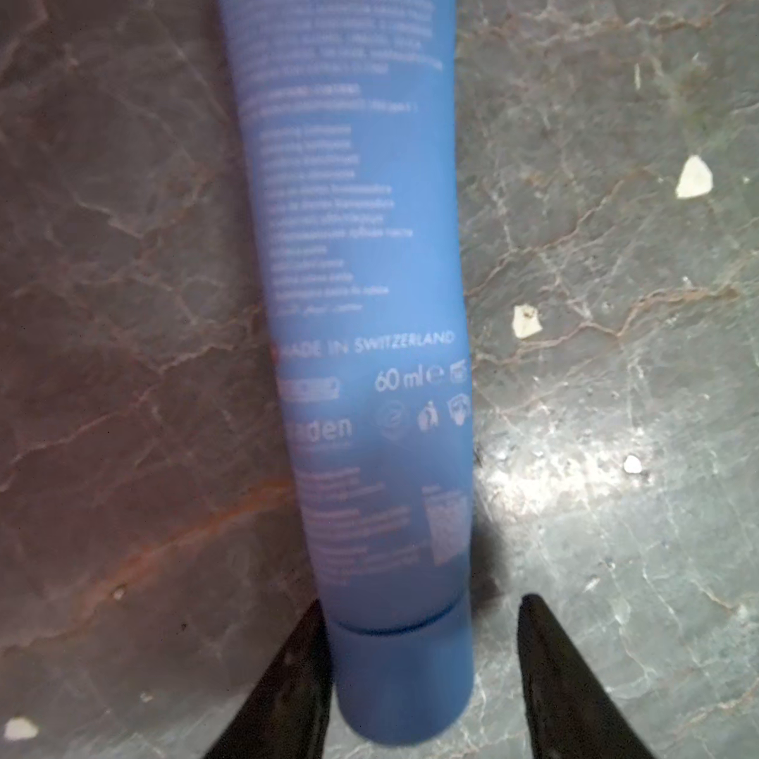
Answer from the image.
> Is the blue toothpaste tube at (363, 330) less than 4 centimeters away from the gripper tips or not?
no
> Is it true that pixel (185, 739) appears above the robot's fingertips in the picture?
no
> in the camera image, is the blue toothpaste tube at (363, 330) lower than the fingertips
no
